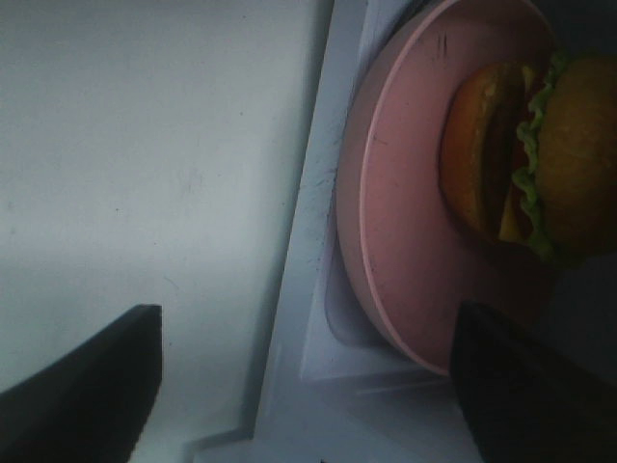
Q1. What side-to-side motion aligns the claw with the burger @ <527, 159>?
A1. 4.5 inches to the right, roughly.

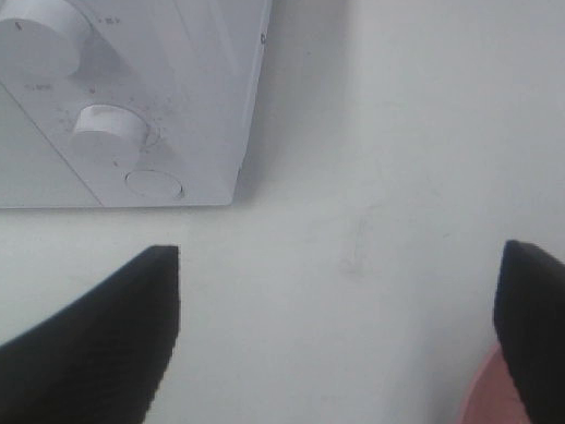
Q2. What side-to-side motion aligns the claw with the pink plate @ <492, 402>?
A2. 3.4 inches to the right, roughly.

